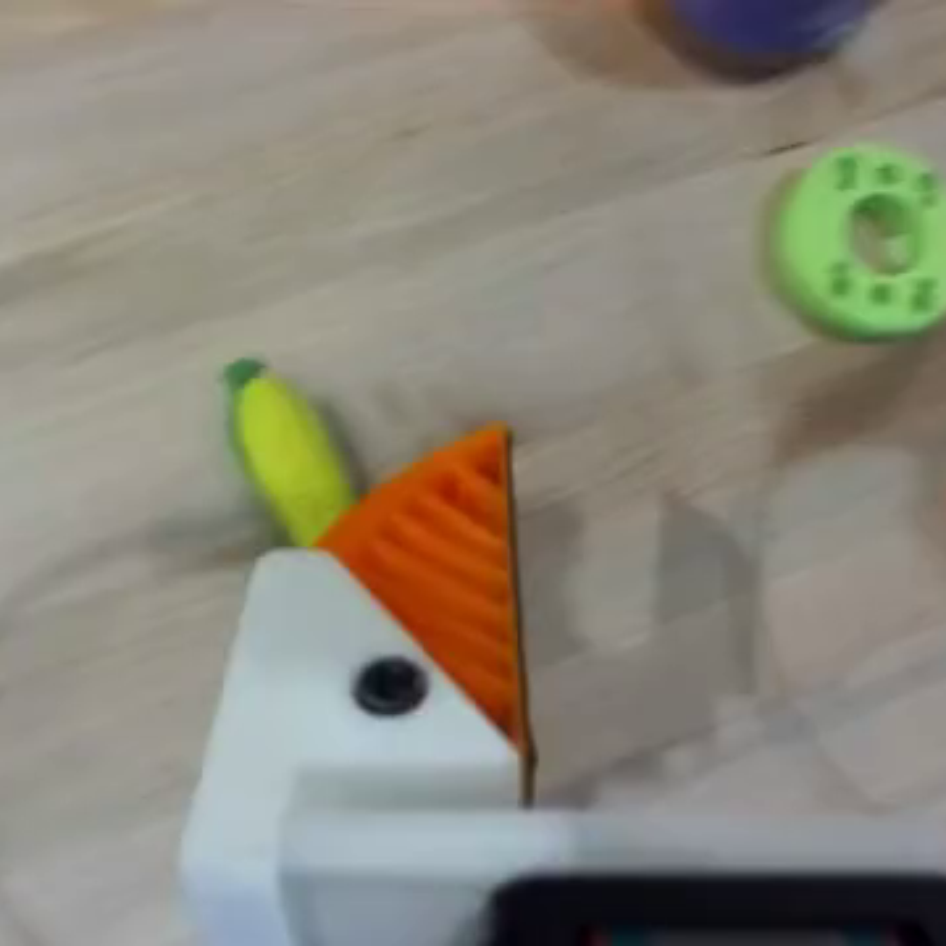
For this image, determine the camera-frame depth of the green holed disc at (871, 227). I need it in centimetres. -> 47.1 cm
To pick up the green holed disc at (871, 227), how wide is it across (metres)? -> 0.093 m
